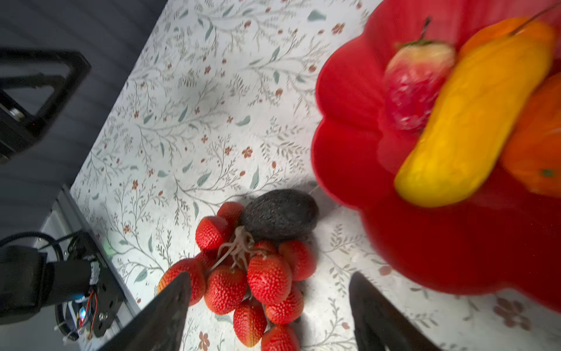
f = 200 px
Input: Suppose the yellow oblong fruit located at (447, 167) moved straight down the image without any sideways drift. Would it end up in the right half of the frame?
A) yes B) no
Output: A
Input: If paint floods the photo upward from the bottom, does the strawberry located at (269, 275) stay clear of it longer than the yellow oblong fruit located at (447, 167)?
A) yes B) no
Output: B
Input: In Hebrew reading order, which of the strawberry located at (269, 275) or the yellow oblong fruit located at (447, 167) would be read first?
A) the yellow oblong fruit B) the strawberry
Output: A
